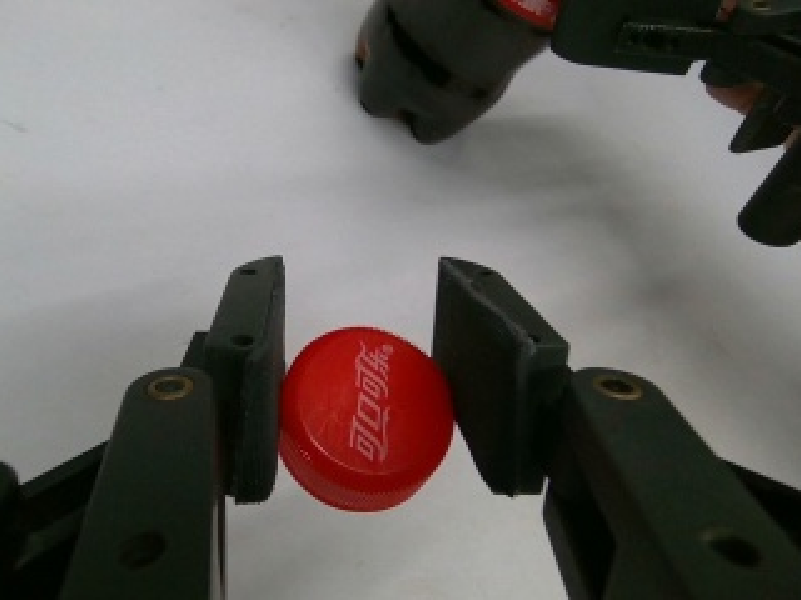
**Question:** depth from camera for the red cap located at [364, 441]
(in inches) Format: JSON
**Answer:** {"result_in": 3.4}

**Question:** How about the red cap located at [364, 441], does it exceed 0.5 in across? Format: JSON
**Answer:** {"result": true}

